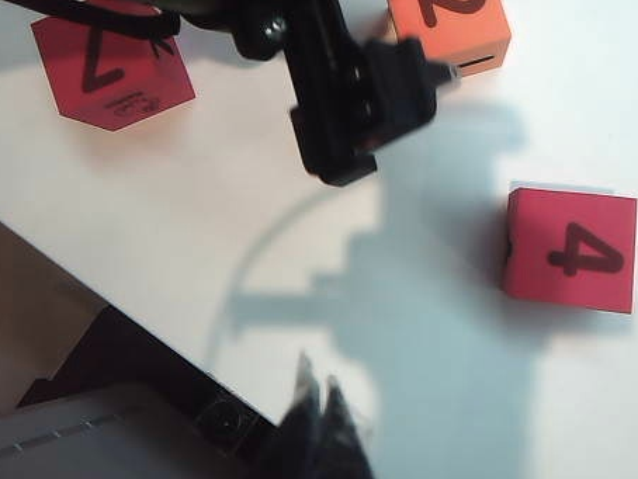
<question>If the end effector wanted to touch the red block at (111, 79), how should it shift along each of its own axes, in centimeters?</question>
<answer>12.5 to the left, 4.9 down and 21.7 forward</answer>
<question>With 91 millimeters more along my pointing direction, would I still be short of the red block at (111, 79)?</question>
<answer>yes</answer>
